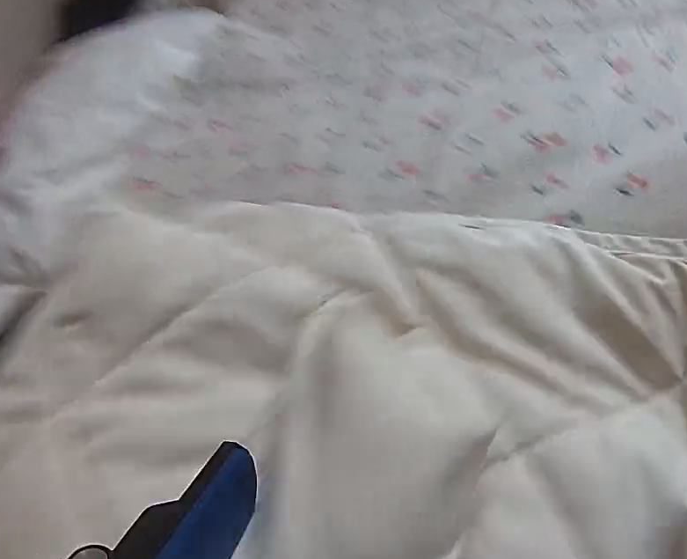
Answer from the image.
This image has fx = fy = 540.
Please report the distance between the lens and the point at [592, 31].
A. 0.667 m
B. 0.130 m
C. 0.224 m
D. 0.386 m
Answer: C
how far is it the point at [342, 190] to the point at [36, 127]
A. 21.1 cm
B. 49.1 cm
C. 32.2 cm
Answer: C
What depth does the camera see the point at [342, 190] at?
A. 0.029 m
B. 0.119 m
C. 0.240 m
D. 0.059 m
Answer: C
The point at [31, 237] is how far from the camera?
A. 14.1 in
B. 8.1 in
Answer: A
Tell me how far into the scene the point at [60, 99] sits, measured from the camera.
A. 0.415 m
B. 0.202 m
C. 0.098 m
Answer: A
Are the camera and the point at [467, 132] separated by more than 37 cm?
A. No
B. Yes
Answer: A
